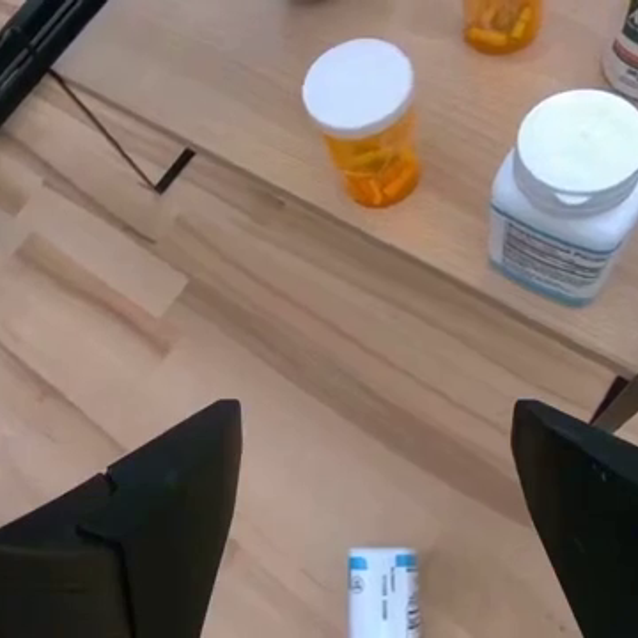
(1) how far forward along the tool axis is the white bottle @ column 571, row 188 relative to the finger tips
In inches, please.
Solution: 3.2 in ahead.
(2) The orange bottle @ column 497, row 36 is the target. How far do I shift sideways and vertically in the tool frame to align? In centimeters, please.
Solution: Move 7.5 cm to the right and 9.0 cm up.
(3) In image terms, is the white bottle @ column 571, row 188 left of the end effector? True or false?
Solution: false
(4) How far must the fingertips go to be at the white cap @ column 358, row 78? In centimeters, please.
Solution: It's 16.8 cm.
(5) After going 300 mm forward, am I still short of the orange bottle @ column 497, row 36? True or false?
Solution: false
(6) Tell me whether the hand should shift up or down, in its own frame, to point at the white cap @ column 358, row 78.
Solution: For pointing at the white cap @ column 358, row 78, the required vertical shift in the gripper frame is up.
